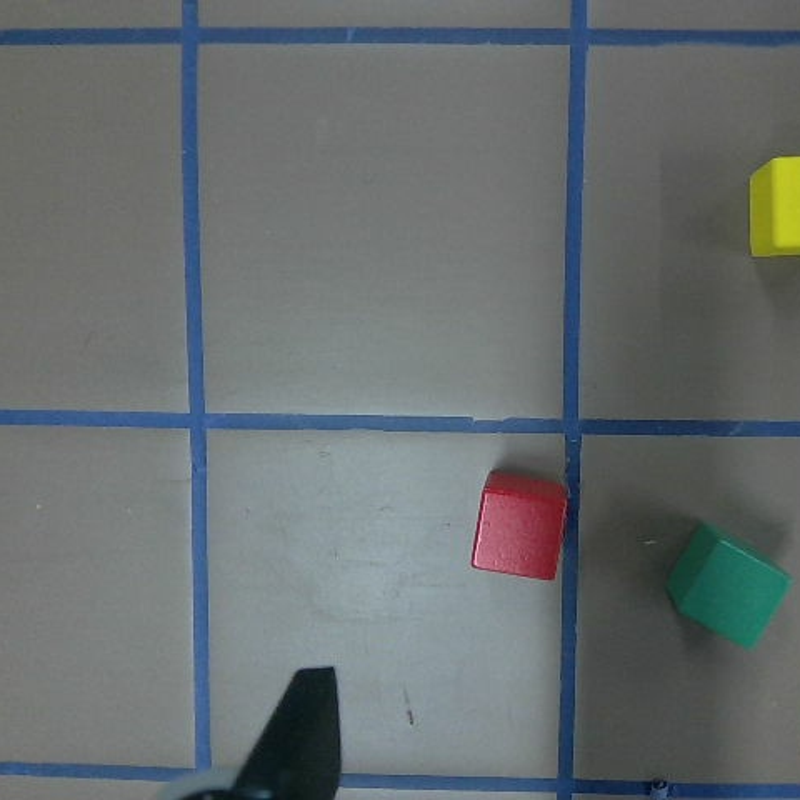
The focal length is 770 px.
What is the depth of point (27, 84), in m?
0.48
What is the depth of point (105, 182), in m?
0.48
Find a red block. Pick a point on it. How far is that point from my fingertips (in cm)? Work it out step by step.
Where the fingertips would meet: pixel (567, 679), depth ≈ 16.0 cm
Red block: pixel (524, 509), depth ≈ 44.1 cm
Ahead = object depth - fingertip depth = 44.1 - 16.0 = 28.1 cm
Right of the fingertips ≈ -0.4 cm
Down from the fingertips ≈ 0.5 cm
Distance = √(ahead² + right² + down²) = √(28.1² + (-0.4)² + 0.5²) = 28.1 cm
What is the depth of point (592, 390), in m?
0.49
